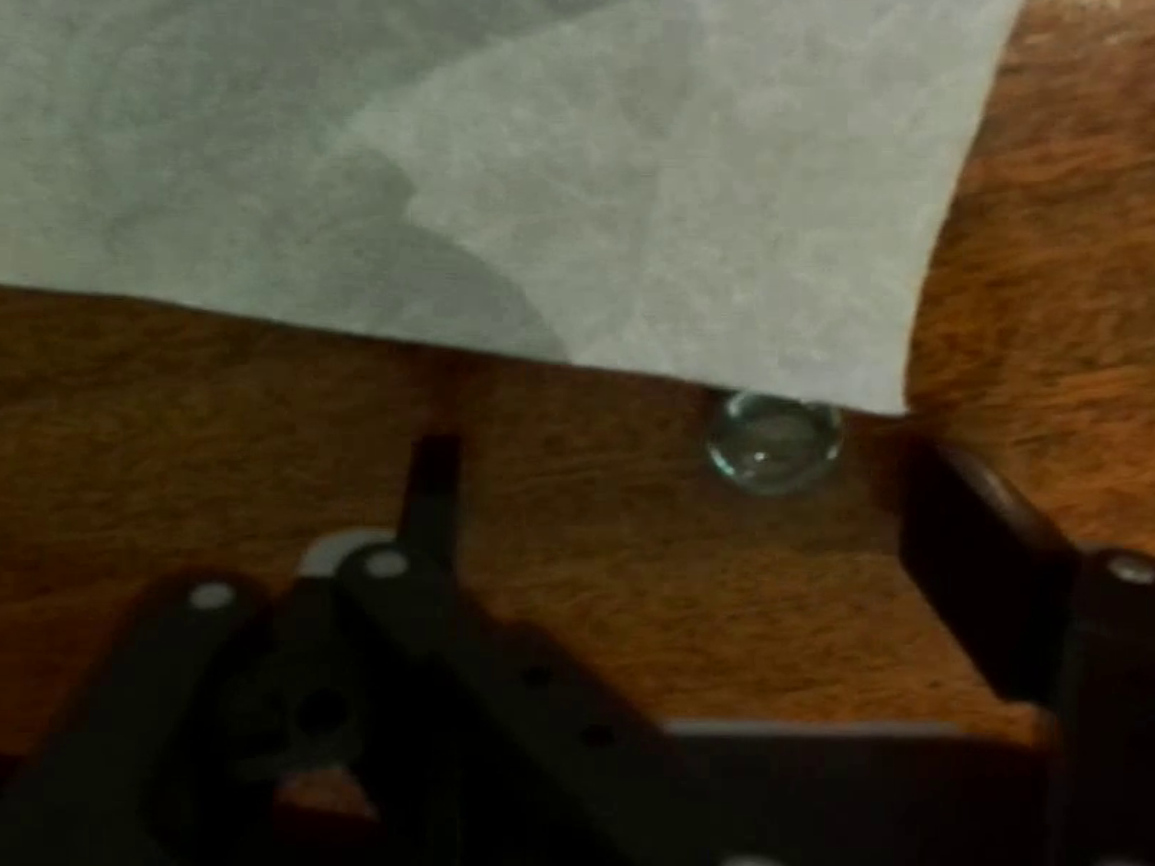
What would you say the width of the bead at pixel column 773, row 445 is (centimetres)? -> 2.1
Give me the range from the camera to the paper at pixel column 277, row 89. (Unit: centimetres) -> 14.3
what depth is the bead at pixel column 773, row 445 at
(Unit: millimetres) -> 162
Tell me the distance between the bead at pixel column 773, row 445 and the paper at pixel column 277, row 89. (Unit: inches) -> 3.5
